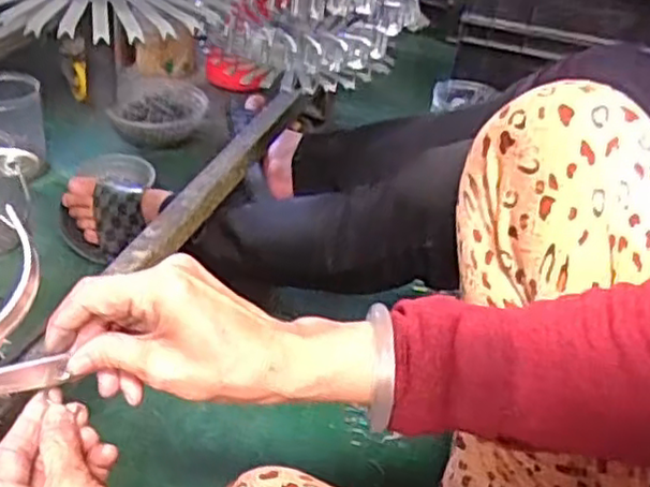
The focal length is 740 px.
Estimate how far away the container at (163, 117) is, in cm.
121.1
